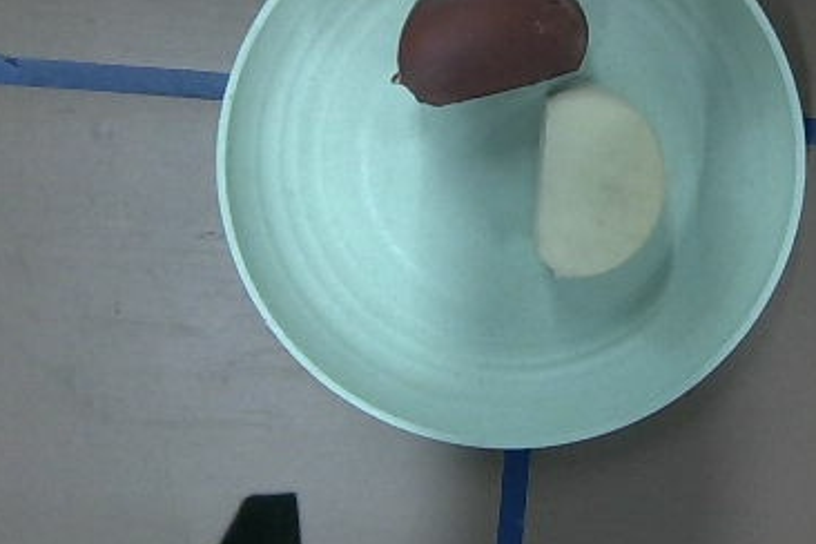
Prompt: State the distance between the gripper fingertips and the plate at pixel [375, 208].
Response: About 22.6 cm from the plate.

